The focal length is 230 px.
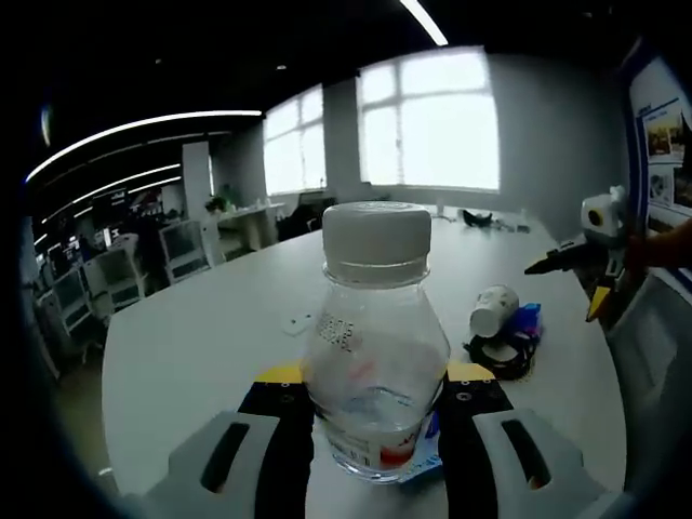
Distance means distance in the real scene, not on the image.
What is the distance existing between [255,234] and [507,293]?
12.472ft

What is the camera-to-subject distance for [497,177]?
78.20 inches

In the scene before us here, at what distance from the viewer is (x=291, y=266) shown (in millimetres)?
718

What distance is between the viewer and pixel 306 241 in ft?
3.27

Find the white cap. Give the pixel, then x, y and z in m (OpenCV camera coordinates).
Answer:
[376,236], at (0.002, -0.007, 0.059)

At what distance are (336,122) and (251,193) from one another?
2772mm

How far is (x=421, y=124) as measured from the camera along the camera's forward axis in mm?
2260

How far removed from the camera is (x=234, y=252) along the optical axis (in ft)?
11.82

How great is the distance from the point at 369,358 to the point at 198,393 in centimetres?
35.0

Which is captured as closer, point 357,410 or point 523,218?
point 357,410

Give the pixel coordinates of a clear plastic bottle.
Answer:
(374, 345)

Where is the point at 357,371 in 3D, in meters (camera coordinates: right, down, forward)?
(-0.003, 0.033, 0.066)

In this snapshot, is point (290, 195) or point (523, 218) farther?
point (290, 195)

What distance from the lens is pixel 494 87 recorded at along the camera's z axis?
1.59m

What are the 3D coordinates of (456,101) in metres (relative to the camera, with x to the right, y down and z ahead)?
(0.976, -1.800, 1.913)

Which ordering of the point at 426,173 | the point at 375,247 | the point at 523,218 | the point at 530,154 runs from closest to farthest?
the point at 375,247 < the point at 523,218 < the point at 530,154 < the point at 426,173

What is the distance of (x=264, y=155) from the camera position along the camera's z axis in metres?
3.95

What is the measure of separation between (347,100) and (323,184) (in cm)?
135.0

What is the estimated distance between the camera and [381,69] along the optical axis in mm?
2215
